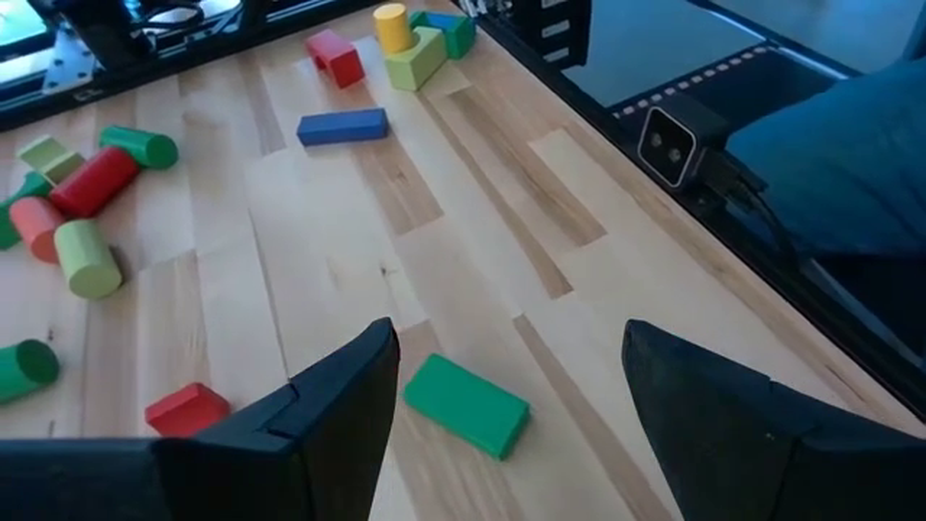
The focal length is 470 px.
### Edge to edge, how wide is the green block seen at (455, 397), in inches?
1.2

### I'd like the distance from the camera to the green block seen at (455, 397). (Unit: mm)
240

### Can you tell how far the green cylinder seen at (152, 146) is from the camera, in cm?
39.6

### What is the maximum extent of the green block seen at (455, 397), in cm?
6.2

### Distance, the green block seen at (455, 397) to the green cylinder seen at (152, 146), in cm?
34.9

